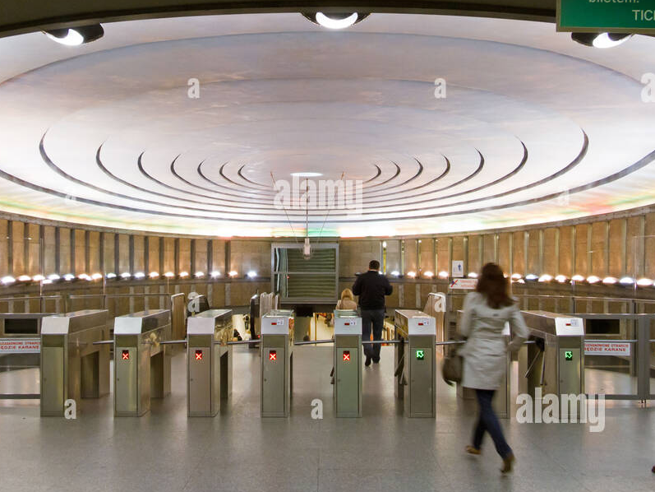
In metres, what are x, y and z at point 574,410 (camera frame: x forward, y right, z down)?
(7.74, 2.97, 1.97)

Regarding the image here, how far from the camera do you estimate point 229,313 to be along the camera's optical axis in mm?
10835

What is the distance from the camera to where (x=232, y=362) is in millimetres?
11954

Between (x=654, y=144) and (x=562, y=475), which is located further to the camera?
(x=654, y=144)

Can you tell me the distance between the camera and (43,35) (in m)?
5.44

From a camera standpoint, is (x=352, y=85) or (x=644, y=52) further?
(x=352, y=85)

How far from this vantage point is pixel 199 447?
20.3 feet

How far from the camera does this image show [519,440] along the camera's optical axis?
6.52m

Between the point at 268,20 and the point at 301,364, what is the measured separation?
281 inches

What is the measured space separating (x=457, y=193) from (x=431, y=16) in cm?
1231

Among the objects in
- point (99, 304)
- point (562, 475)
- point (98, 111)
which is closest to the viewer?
point (562, 475)

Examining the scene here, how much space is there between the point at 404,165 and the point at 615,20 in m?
10.3

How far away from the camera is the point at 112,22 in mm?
4805

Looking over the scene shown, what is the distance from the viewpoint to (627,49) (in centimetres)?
573

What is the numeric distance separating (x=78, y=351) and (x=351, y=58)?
5.12 m

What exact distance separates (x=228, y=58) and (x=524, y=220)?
17129 mm

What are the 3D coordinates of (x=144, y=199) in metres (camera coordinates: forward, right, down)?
(17.40, -5.04, -1.28)

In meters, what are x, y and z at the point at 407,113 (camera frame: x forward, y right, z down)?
(8.88, 1.11, -1.86)

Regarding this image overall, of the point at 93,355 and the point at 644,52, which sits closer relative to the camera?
the point at 644,52

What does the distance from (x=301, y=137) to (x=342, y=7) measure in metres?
6.54

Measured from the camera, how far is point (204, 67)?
665cm

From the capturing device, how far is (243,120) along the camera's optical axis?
9.29 metres

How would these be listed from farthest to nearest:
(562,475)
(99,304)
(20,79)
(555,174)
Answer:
(99,304) → (555,174) → (20,79) → (562,475)
